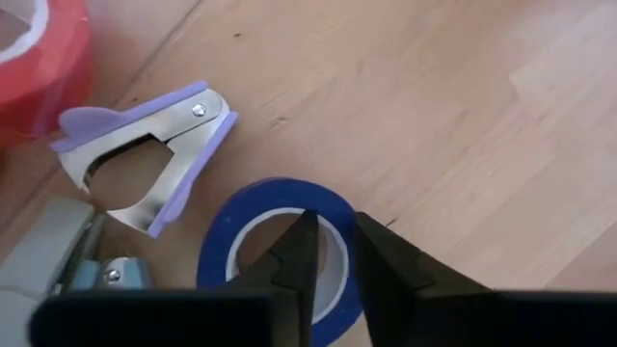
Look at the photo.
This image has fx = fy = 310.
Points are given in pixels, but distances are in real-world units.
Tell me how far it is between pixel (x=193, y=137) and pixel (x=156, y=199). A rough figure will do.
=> approx. 2 centimetres
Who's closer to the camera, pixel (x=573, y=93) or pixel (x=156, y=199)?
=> pixel (x=156, y=199)
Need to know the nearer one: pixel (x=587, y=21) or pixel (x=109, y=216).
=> pixel (x=109, y=216)
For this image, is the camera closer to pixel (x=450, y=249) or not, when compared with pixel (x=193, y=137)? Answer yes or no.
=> no
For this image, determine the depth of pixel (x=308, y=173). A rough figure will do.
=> approx. 12 centimetres
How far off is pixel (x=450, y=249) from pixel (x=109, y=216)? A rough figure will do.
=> approx. 14 centimetres
